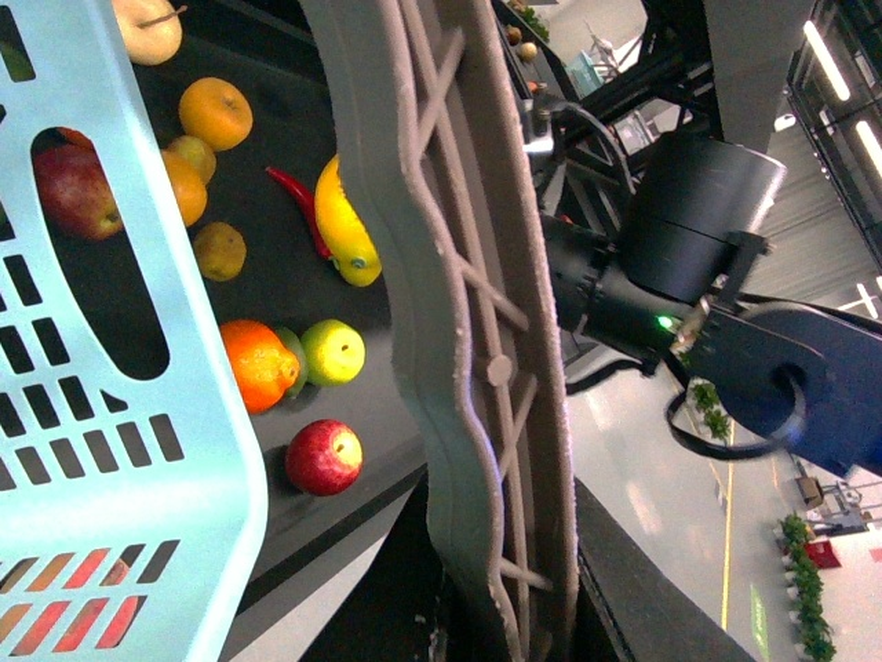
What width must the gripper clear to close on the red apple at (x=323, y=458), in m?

0.077 m.

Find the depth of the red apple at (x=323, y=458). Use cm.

55.2 cm.

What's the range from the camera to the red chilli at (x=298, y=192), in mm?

733 mm.

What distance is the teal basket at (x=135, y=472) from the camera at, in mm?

244 mm.

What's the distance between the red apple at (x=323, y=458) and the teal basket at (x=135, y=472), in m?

0.315 m.

